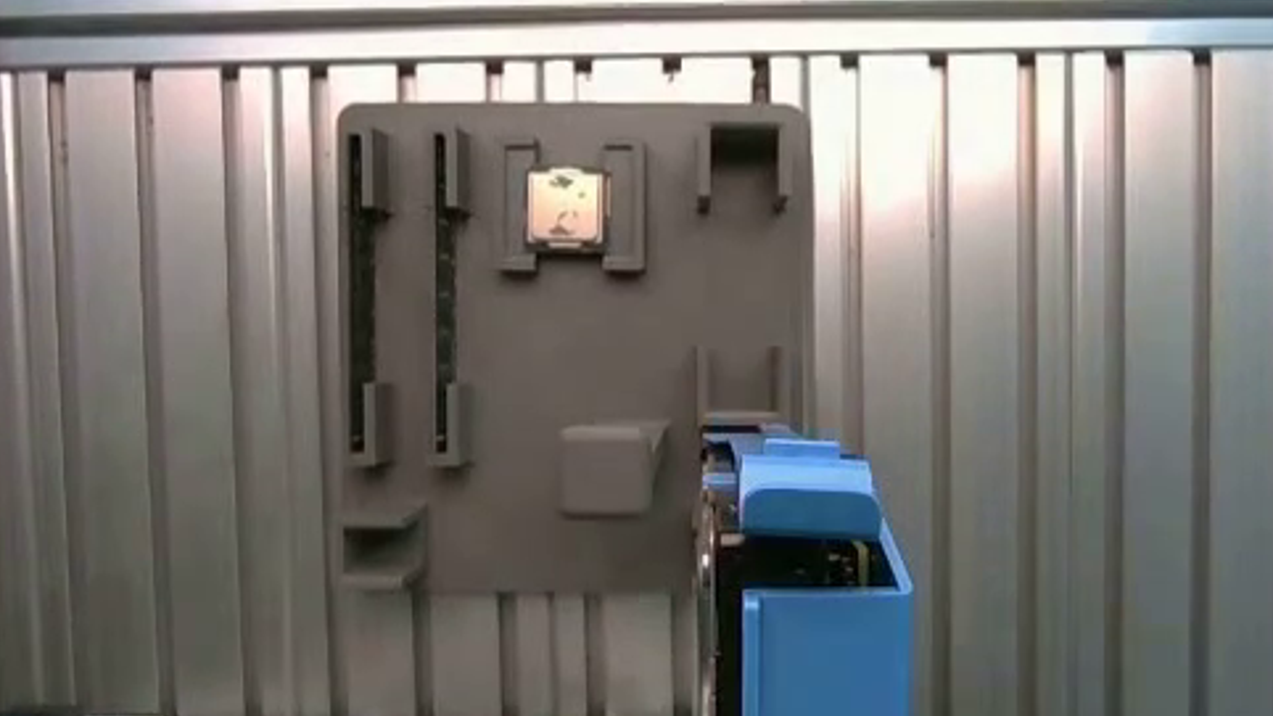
Quick check: the small chip located at (x=571, y=207) wider than 2 in? Answer yes or no.
=> No.
How far is the disk located at (x=817, y=643) from the ribbed bench located at (x=1200, y=421)? (Unit: inches) No need to be exact. Just the number.
=> 16
Find the depth of the grey plate located at (x=489, y=474). (Unit: inches) No need to be exact. Just the number.
=> 18
So how far away from us is the disk located at (x=817, y=643) in this picture? (Unit: inches) No need to be exact. Just the number.
=> 5
camera to the ribbed bench located at (x=1200, y=421) distance pls
(Unit: inches) No need to be exact. Just the number.
=> 19
